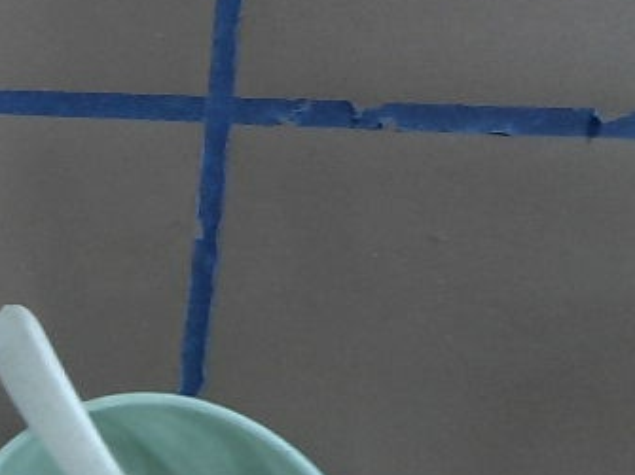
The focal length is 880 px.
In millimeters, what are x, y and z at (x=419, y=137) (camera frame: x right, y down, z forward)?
(35, -35, 306)

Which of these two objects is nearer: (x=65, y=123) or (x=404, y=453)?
(x=404, y=453)

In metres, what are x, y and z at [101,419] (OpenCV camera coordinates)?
(-0.063, 0.054, 0.254)

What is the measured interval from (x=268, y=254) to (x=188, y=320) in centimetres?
3.7

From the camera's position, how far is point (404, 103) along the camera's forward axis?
0.308m

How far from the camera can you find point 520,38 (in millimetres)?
305

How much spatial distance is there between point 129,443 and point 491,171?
0.148 m

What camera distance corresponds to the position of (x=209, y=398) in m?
0.305

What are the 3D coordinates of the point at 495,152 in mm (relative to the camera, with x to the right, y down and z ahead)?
(59, -29, 302)

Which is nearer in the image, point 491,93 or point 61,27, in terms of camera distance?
point 491,93

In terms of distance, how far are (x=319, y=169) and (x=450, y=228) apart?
1.93 inches

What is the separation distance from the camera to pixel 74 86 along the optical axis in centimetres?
32.6

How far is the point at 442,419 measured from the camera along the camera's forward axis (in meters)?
0.294

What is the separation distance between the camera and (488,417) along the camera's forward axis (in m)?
0.292

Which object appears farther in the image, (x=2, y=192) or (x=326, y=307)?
(x=2, y=192)

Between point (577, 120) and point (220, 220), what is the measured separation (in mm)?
125

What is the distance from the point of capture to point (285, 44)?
31.7cm

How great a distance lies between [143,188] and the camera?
31.7 cm

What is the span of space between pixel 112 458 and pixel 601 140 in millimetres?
186

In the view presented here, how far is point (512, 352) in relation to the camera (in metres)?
0.293

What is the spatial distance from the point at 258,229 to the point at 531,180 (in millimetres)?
93
